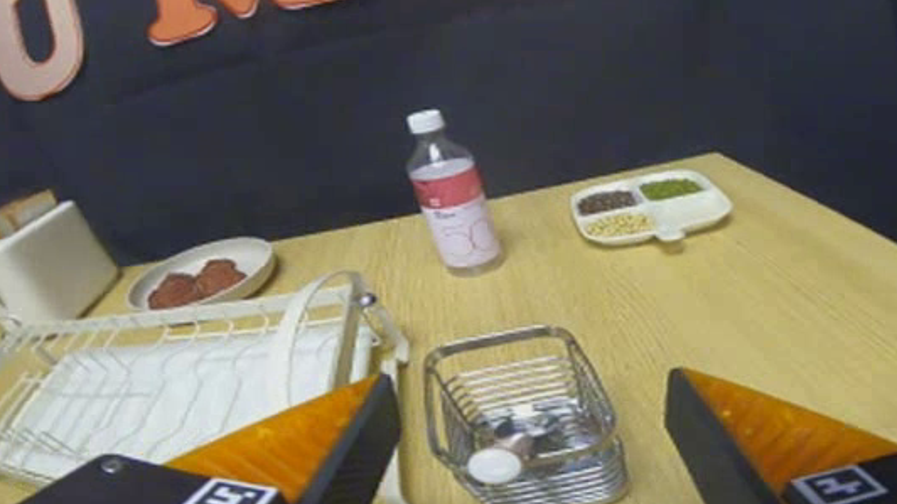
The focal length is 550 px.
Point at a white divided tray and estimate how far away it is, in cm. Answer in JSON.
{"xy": [655, 219], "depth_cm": 51.6}
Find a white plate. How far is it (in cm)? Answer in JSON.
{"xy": [250, 253], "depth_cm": 63.8}
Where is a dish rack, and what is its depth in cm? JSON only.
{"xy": [130, 385], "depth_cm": 38.2}
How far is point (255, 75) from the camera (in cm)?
66.1
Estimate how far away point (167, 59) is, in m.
0.64
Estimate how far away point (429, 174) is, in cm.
47.4
